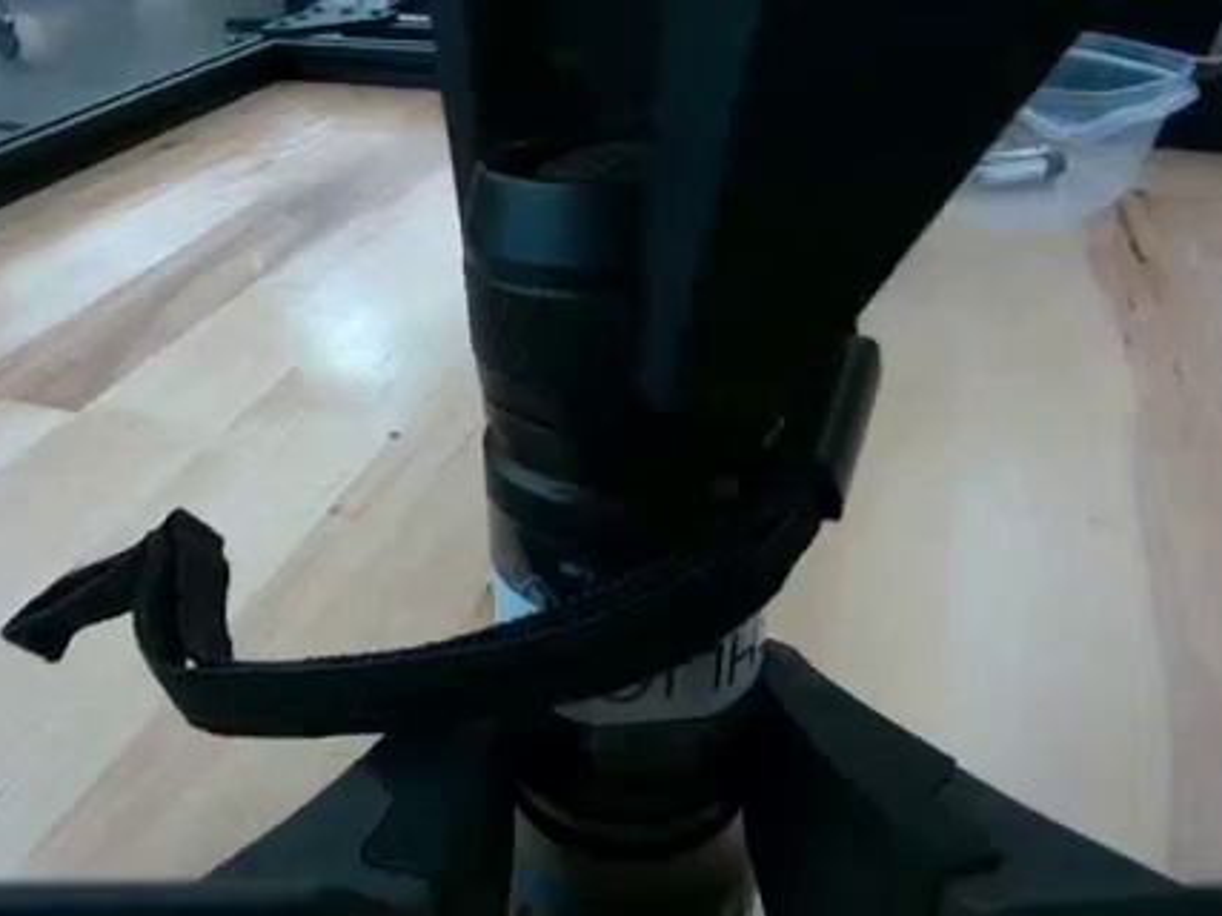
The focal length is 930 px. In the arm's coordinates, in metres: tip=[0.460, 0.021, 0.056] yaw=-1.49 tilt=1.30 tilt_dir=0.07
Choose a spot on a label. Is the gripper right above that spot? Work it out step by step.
Label: at (688, 691)
Spot straight below the gripper: (626, 685)
Offset right in the picture: about 0.002 m
Offset up in the picture: about -0.019 m
Picture right, in the arm's axes = (cos(yaw), sin(yaw)) = (cos(-1.49), sin(-1.49)) = (0.081, -0.997)
Picture up, in the arm's axes = (-sin(yaw), cos(yaw)) = (0.997, 0.081)
Move = offset right * picture right + offset up * picture up = 0.002 * (0.081, -0.997) + (-0.019) * (0.997, 0.081) = (-0.019, -0.004) m
Goal = tip + move = (0.460, 0.021) + (-0.019, -0.004) = (0.441, 0.017) m
Length of the move = sqrt((-0.019)^2 + (-0.004)^2) = 0.019 m
Lined up (within 0.02 m)? 0.019 < 0.02, so yes
